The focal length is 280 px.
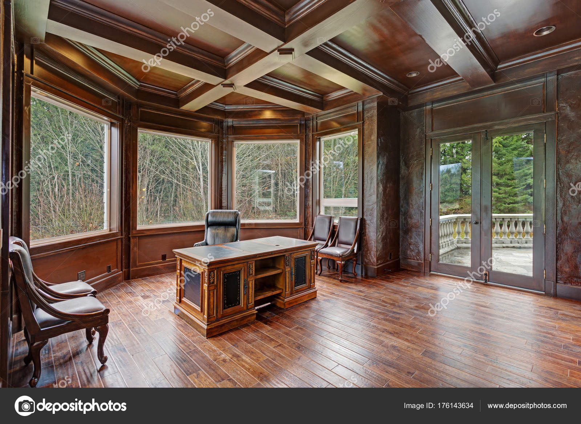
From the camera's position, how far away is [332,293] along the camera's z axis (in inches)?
162

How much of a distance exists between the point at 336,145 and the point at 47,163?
4482 mm

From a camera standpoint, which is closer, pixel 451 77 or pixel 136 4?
pixel 136 4

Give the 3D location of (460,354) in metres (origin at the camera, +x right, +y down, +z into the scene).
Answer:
(1.46, 1.22, 2.44)

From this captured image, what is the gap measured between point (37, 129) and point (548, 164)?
21.3 ft

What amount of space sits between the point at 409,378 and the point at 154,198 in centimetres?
470

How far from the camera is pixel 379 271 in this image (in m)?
5.01

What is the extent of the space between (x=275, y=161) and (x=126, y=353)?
14.3ft

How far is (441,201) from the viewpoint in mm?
4984

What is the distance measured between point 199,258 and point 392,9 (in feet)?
9.78

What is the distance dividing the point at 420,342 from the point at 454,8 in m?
3.28

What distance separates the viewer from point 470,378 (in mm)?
2107

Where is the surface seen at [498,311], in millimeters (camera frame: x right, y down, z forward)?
(2483, 1186, 3408)

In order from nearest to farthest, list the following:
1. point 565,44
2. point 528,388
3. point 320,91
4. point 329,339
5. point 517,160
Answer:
point 528,388 < point 329,339 < point 565,44 < point 517,160 < point 320,91

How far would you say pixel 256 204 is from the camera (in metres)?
5.99

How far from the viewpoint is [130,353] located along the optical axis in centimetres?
244

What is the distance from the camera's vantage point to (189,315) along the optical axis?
3.02 meters

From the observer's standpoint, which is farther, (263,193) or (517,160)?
(263,193)

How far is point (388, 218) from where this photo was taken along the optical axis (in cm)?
521

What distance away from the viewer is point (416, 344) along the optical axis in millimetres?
2600

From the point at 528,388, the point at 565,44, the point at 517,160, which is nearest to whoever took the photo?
the point at 528,388

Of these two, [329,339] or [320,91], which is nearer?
[329,339]

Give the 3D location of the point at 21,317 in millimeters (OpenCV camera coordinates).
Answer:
(-2705, 1062, 2861)
